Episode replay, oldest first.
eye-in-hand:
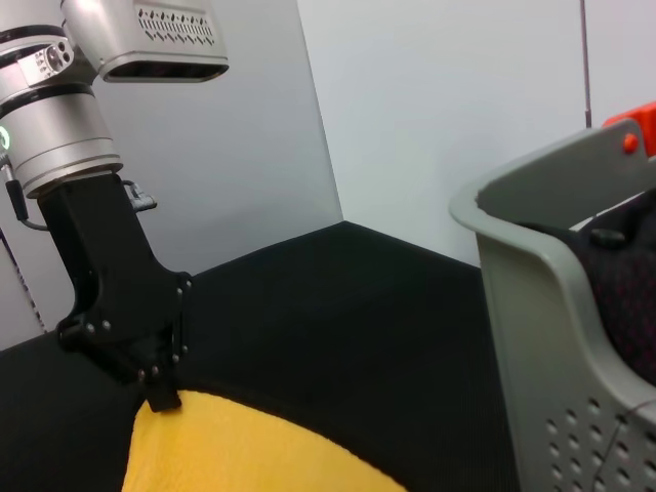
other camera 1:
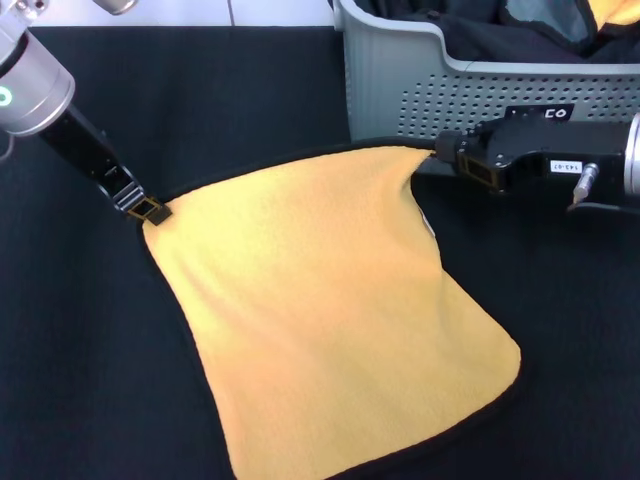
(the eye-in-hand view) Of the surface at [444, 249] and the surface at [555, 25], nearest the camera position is the surface at [555, 25].
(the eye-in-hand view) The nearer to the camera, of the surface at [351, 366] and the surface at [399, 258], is the surface at [351, 366].
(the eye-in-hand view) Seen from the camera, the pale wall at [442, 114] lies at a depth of 24 in.
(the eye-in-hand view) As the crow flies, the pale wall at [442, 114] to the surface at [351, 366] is 10 in.
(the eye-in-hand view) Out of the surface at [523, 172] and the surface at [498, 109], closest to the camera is the surface at [523, 172].
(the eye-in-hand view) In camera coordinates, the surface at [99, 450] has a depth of 19 in.
